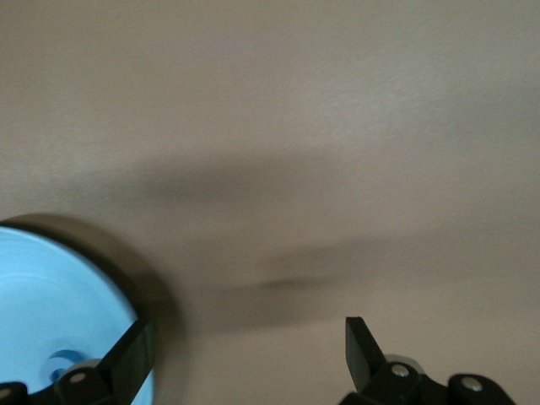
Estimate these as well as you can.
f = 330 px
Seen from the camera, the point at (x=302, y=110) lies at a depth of 19.9 centimetres.
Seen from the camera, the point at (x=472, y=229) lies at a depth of 20.6 centimetres.
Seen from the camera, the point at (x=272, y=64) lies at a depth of 19.5 centimetres.
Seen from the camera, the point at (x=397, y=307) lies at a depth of 21.7 centimetres.
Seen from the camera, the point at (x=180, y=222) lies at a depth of 21.5 centimetres.
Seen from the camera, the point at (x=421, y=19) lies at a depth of 18.7 centimetres.
